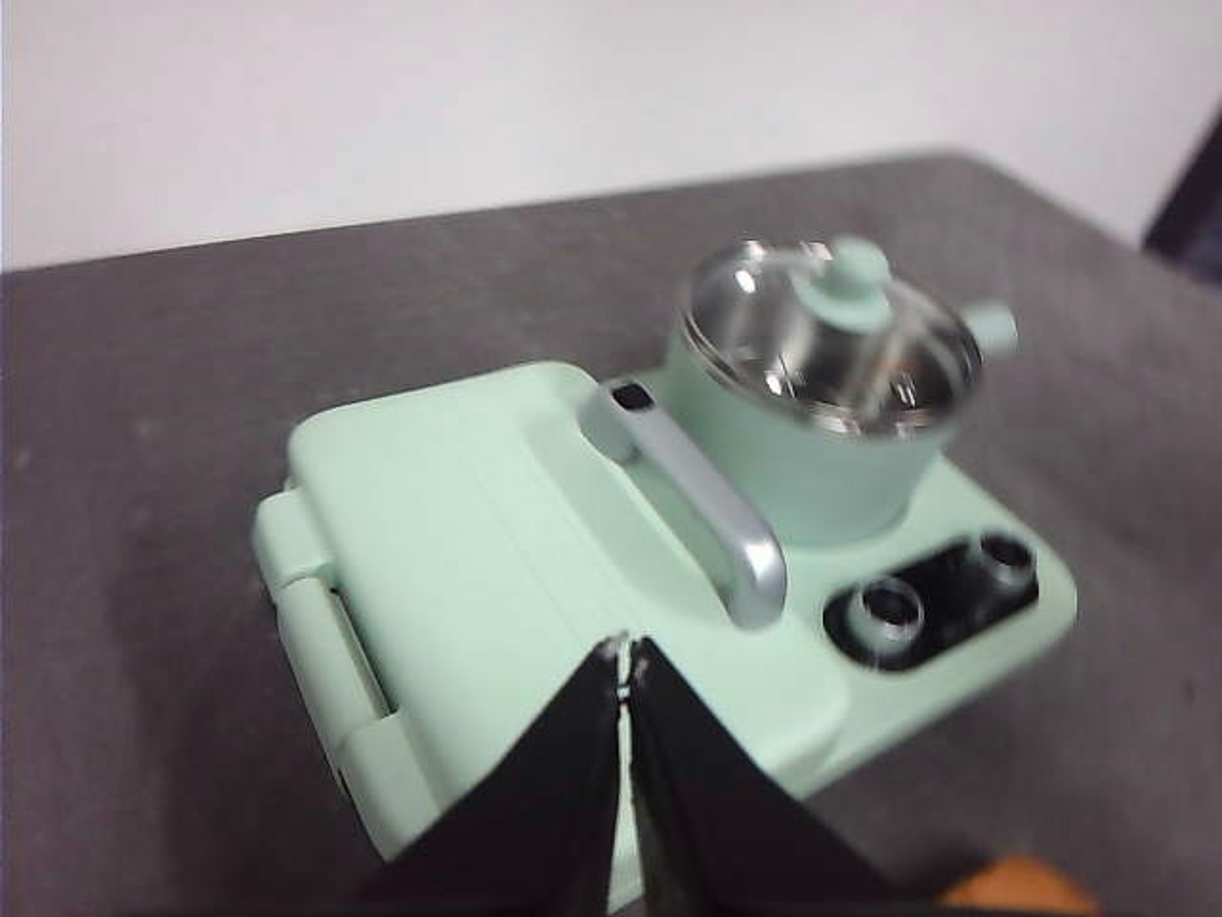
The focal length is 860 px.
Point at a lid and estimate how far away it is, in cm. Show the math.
Pixel: (808, 325)
Opposite edges: (695, 273), (970, 387)
Size in pixels = sqrt((970 - 695)**2 + (387 - 273)**2) = 298 px
Actual size ~ 15.0 cm
Distance from the camera = focal length * actual size / size in pixels = 860 * 15.0 / 298 = 43.3 cm
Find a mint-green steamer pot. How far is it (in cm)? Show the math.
Pixel: (846, 440)
Opposite edges: (690, 289), (938, 454)
Size in pixels = sqrt((938 - 690)**2 + (454 - 289)**2) = 298 px
Actual size ~ 14.8 cm
Distance from the camera = focal length * actual size / size in pixels = 860 * 14.8 / 298 = 42.7 cm
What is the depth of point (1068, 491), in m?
0.61
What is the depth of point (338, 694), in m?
0.33
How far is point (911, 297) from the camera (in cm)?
47.0
